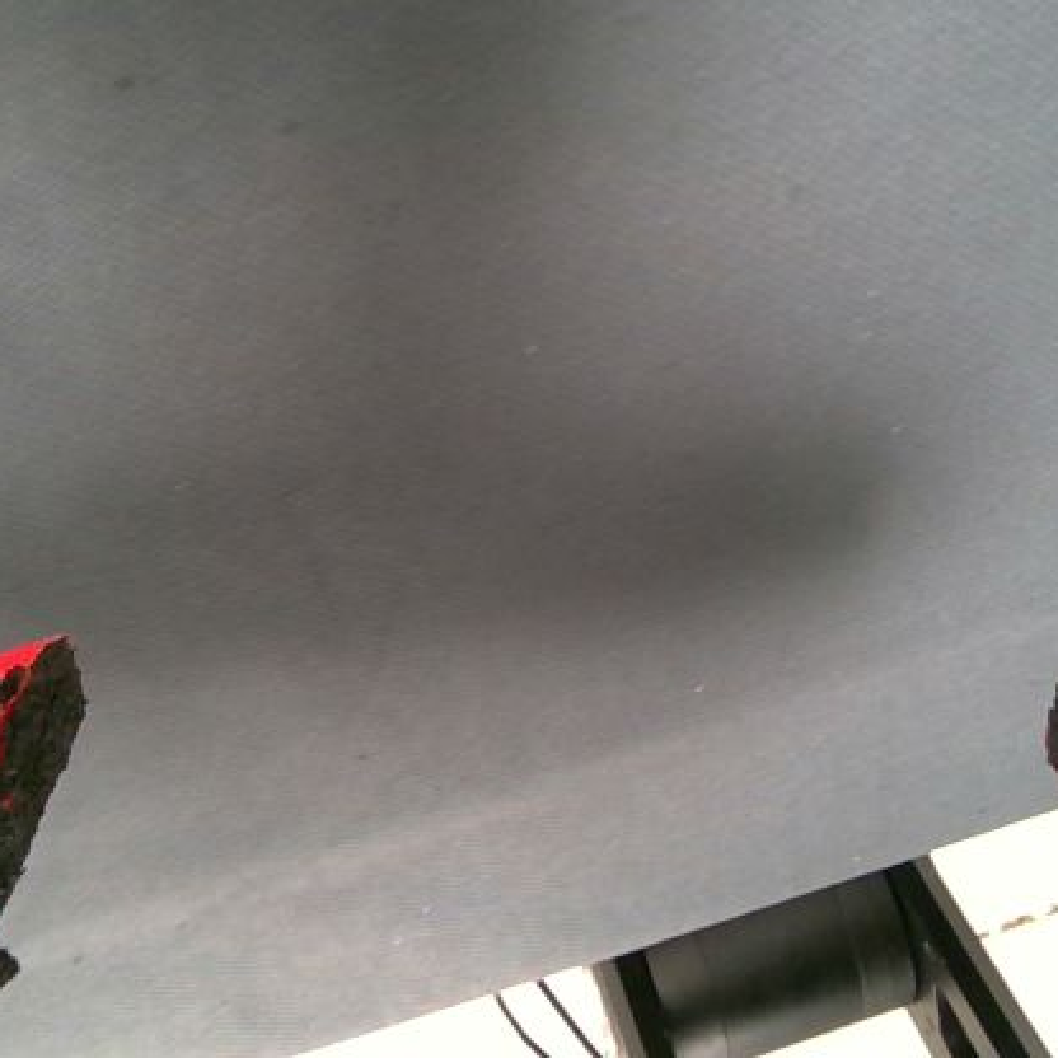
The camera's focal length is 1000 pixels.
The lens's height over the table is 10 centimetres.
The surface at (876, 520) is 0 centimetres above the table.
